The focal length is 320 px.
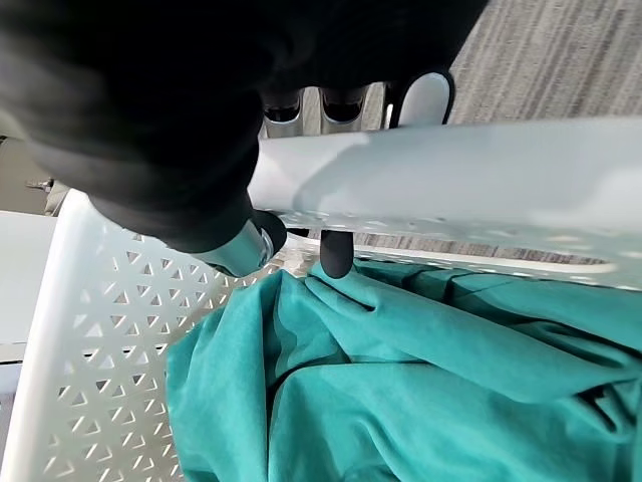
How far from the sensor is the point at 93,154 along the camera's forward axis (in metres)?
0.049

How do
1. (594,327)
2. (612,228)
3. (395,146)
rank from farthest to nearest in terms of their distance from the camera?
(594,327) → (395,146) → (612,228)

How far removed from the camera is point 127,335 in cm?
16.1

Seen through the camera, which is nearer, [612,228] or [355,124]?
[612,228]

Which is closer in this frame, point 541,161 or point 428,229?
point 541,161

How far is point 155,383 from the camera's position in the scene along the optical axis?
0.179 metres

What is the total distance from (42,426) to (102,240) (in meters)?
0.081

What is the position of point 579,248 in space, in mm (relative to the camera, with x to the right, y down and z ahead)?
(65, -2, 75)

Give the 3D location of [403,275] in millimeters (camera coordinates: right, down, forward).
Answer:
(52, 10, 170)

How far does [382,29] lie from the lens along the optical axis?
67mm

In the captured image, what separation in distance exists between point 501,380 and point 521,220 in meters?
0.084

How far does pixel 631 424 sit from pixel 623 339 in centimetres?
2.9

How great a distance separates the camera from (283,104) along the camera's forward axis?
11.6cm

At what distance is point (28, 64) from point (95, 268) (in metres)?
0.117

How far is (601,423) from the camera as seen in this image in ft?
0.369

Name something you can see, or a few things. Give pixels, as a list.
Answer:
- teal cloth (422, 373)

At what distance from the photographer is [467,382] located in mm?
129

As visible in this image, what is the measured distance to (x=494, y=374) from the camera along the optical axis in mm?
124
